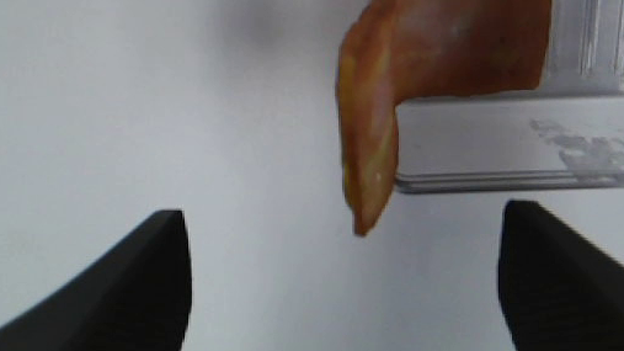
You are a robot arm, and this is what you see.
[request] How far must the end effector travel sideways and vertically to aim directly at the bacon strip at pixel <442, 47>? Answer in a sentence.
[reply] Depth aside, aligning with the bacon strip at pixel <442, 47> needs a move of 3.4 cm to the right and 1.7 cm up.
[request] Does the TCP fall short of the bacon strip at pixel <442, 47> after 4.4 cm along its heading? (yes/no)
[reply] Yes.
